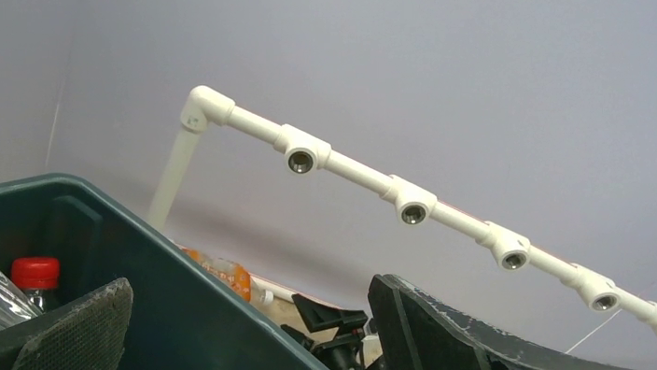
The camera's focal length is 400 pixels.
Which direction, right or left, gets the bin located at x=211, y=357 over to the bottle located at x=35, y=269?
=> Left
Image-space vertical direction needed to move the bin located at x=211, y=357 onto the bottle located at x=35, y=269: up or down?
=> Up
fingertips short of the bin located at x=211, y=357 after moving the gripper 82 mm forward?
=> No
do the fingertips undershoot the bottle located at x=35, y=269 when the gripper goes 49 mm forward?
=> Yes
